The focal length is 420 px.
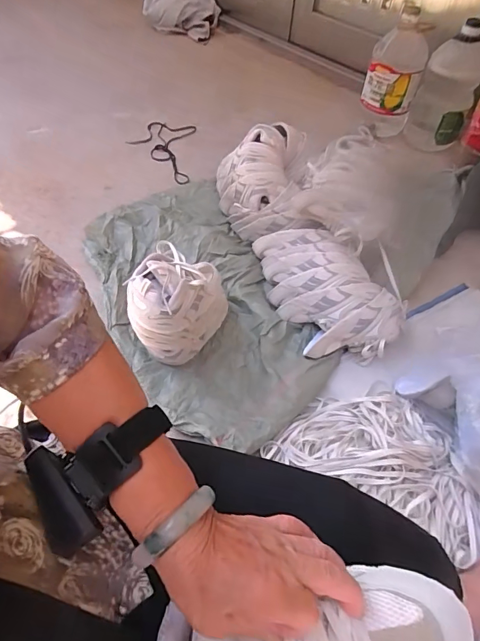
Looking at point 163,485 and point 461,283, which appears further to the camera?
point 461,283

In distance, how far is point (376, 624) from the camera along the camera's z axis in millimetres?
299

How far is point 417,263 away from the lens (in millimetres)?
1149

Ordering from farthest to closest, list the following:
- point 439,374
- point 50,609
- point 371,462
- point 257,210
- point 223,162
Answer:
1. point 223,162
2. point 257,210
3. point 439,374
4. point 371,462
5. point 50,609

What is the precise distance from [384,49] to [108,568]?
1.550 m

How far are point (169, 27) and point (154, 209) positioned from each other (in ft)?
4.814

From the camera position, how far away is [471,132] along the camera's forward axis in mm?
1212

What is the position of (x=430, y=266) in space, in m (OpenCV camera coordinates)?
(0.481, -0.142, 1.121)

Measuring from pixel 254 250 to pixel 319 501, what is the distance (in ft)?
2.330

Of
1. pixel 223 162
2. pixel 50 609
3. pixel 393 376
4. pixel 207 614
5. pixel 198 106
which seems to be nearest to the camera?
pixel 207 614

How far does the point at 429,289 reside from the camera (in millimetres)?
1080

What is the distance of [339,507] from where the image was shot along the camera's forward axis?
1.334 feet

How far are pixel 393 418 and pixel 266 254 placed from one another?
0.450 meters

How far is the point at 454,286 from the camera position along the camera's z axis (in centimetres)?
104.5

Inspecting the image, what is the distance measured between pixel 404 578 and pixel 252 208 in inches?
33.55

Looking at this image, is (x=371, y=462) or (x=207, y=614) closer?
(x=207, y=614)

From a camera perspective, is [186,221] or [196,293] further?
[186,221]

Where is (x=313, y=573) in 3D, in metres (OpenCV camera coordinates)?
(0.045, 0.161, 0.278)

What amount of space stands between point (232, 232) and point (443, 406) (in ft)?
2.068

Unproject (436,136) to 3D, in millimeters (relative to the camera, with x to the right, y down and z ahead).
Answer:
(595, -566, 1338)

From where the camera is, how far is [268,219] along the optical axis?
3.356 feet

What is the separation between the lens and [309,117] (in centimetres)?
146.3

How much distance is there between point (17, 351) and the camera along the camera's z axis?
0.808 feet
